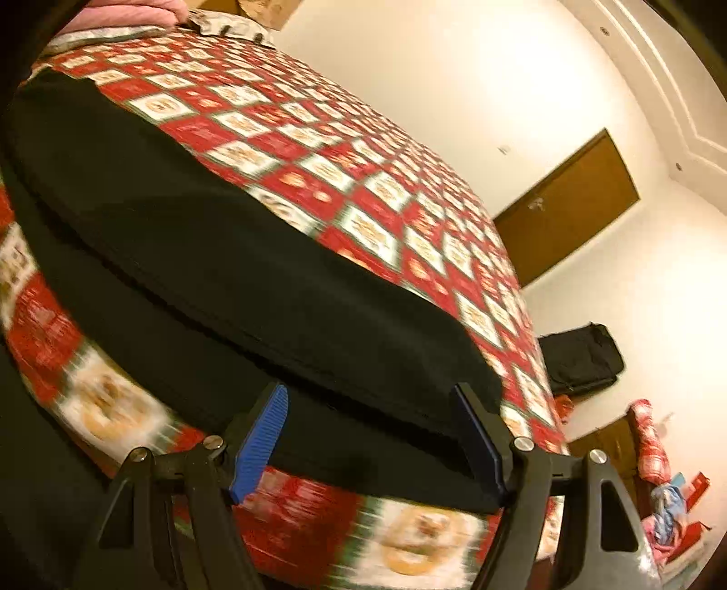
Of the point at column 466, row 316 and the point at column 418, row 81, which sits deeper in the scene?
the point at column 418, row 81
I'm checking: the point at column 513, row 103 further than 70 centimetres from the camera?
yes
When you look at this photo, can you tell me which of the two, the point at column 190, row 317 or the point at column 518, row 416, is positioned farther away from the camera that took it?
the point at column 518, row 416
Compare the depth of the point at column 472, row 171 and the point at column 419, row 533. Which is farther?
the point at column 472, row 171
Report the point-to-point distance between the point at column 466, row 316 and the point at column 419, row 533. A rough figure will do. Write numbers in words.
twenty-eight centimetres
